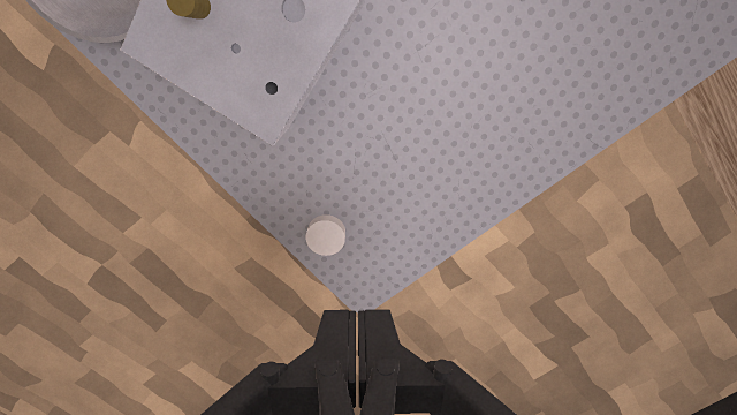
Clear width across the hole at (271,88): 7 mm
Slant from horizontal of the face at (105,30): 51 deg
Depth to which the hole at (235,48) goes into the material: 3 mm
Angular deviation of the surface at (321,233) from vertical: 90 deg
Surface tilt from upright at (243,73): 90 deg
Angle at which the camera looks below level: 68 deg
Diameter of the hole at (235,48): 5 mm
